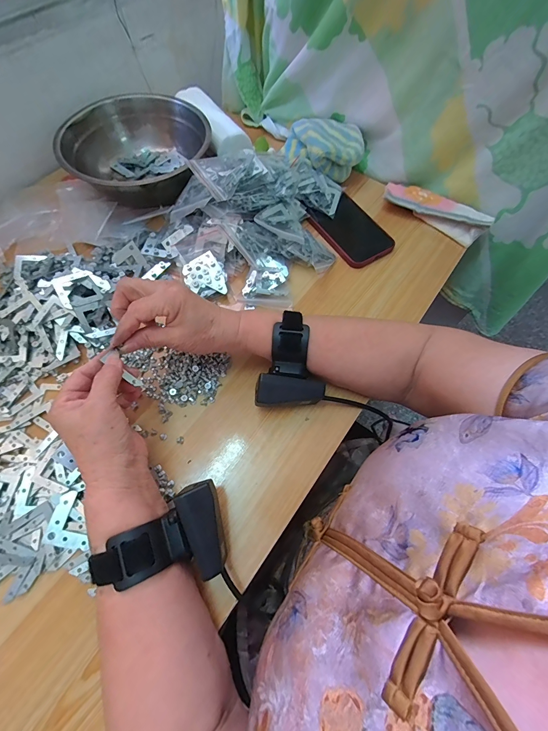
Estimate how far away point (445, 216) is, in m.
0.439
